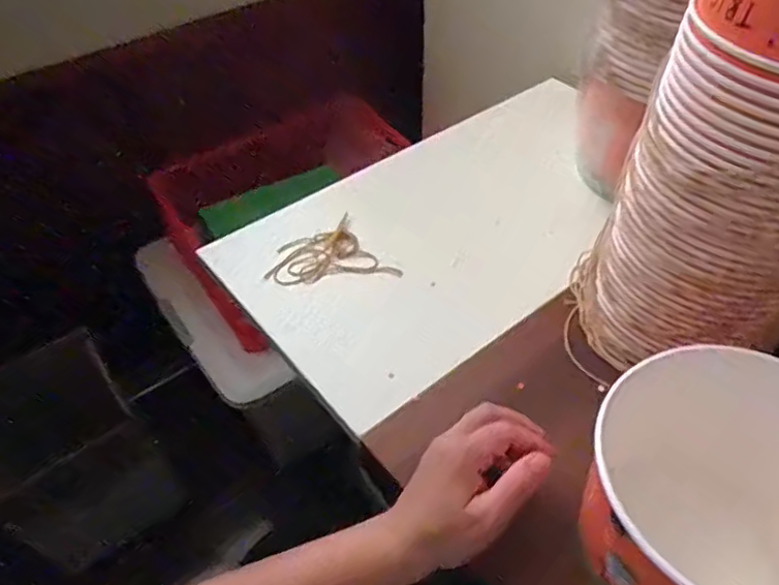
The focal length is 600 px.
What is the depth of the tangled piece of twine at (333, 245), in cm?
63.0
